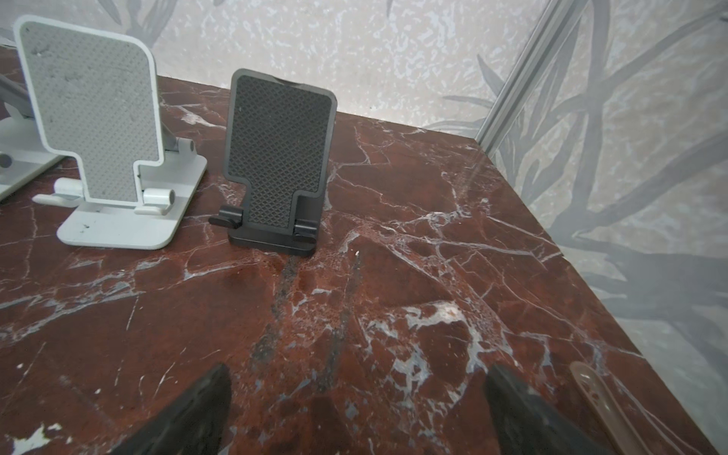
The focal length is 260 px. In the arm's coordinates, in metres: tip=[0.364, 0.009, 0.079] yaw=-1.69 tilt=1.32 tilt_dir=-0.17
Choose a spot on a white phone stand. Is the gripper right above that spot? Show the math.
White phone stand: at (89, 71)
Where the gripper would land: (333, 428)
Offset right in the image: about -0.167 m
Offset up in the image: about 0.129 m
Image right, in the arm's axes = (cos(yaw), sin(yaw)) = (cos(-1.69), sin(-1.69)) = (-0.119, -0.993)
Image up, in the arm's axes = (-sin(yaw), cos(yaw)) = (0.993, -0.119)
Move = offset right * image right + offset up * image up = -0.167 * (-0.119, -0.993) + 0.129 * (0.993, -0.119) = (0.148, 0.150) m
New position = tip + move = (0.364, 0.009) + (0.148, 0.150) = (0.512, 0.159) m
Distance to move = sqrt(0.148^2 + 0.150^2) = 0.211 m
Lined up (within 0.02 m)? 0.211 >= 0.02, so no
